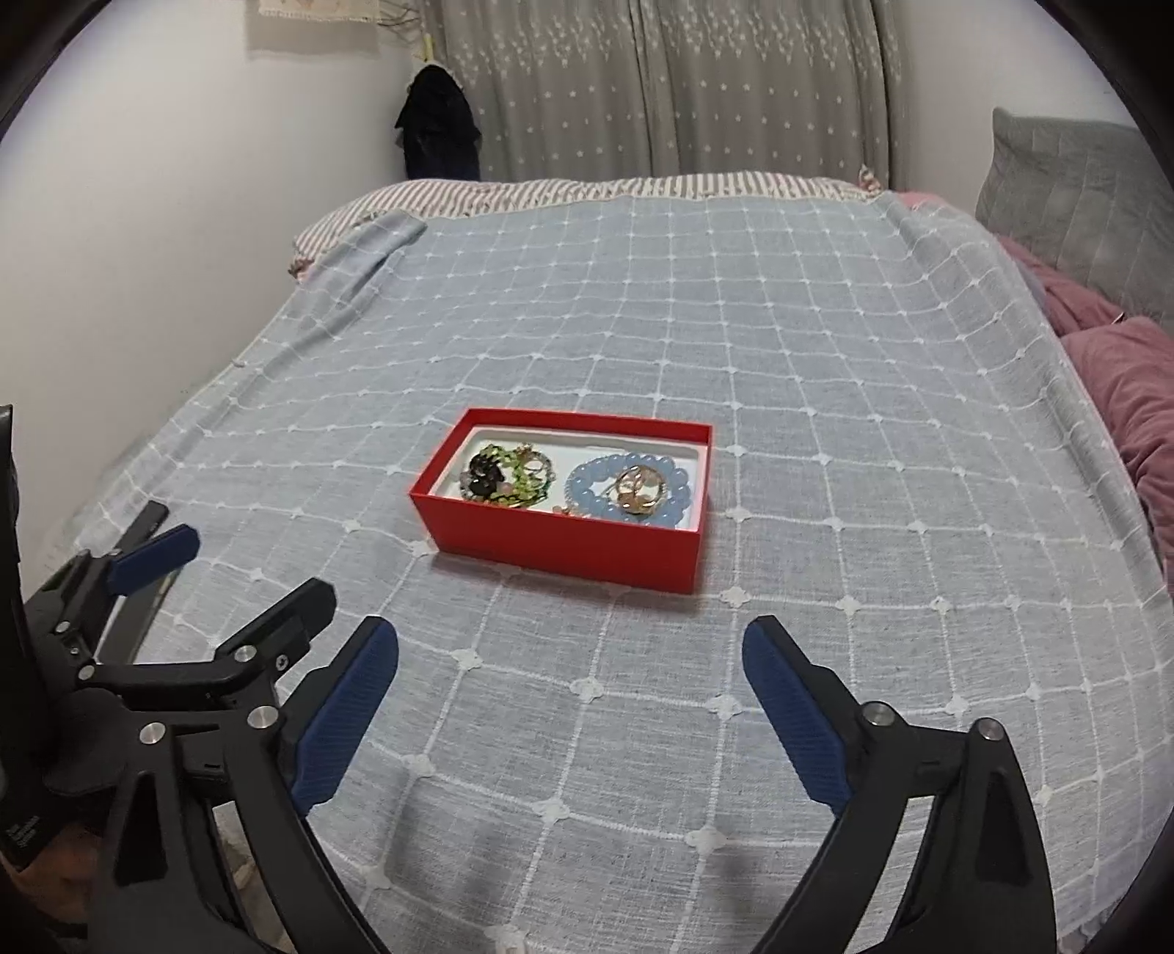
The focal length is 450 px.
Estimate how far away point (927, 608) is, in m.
0.21
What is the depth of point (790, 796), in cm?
15.5
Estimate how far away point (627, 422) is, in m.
0.29
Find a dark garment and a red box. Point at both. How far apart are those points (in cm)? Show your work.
Dark garment: at (437, 125), depth ≈ 175.1 cm
Red box: at (558, 540), depth ≈ 25.5 cm
Gap across the image ≈ 215.5 cm
Depth gap = 175.1 - 25.5 = 149.6 cm
Distance = √(gap across the image² + depth gap²) = √(215.5² + 149.6²) = 262.3 cm
